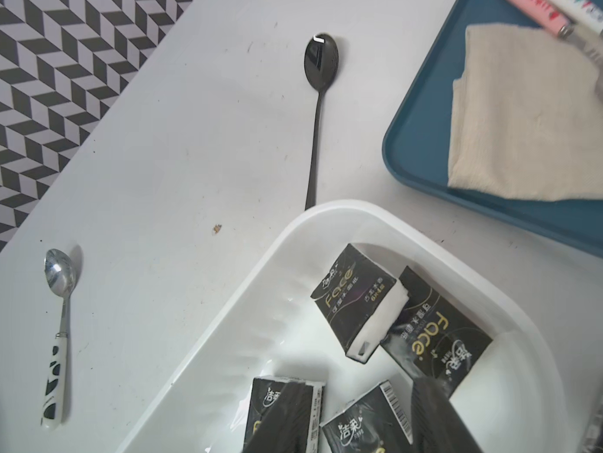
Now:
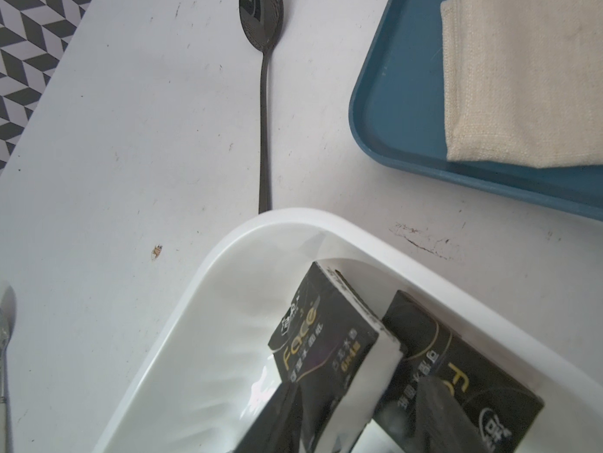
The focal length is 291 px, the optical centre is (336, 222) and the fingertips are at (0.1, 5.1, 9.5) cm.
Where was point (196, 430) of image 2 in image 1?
[250, 354]
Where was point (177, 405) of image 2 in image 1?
[246, 326]
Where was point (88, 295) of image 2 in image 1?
[153, 258]
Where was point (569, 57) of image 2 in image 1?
[531, 131]
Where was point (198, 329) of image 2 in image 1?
[271, 273]
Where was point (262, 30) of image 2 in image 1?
[320, 77]
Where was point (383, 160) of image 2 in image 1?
[403, 180]
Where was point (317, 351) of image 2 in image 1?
[354, 292]
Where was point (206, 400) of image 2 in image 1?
[262, 331]
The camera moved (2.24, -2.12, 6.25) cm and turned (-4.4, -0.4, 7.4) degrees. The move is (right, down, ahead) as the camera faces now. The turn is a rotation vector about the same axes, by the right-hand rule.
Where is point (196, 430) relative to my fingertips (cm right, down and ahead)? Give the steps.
In image 1: (250, 354)
Lens distortion: small
Without the rotation = (250, 354) rotated by (4.4, 0.4, -7.4) degrees = (271, 337)
Parallax in y = 337 - 430 = -93 px
Pixels from centre = 337 - 222 = 115 px
Depth = (focal length × move down - pixels from centre × move ahead) / parallax = (291 × (-2.12) - 115 × 6.25) / (-93) = (-616.92 - 718.75) / (-93) = -1335.67 / (-93) = 14.4 cm
Right of the camera ≈ -7.0 cm
Down from the camera ≈ 9.7 cm
Offset = (right, down, depth) - fingertips = (-7.0, 9.7, 14.4) - (0.1, 5.1, 9.5) = (-7.1, 4.6, 4.9) cm
Between the fingers? no
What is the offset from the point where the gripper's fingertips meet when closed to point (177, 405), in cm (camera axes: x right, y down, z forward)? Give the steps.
In image 1: (246, 326)
Lens distortion: small
Without the rotation = (246, 326) rotated by (4.4, 0.4, -7.4) degrees = (263, 311)
Parallax in y = 311 - 405 = -94 px
Pixels from centre = 311 - 222 = 89 px
Depth = (focal length × move down - pixels from centre × move ahead) / parallax = (291 × (-2.12) - 89 × 6.25) / (-94) = (-616.92 - 556.25) / (-94) = -1173.17 / (-94) = 12.5 cm
Right of the camera ≈ -7.0 cm
Down from the camera ≈ 7.4 cm
Offset = (right, down, depth) - fingertips = (-7.0, 7.4, 12.5) - (0.1, 5.1, 9.5) = (-7.1, 2.3, 3.0) cm
Between the fingers? no
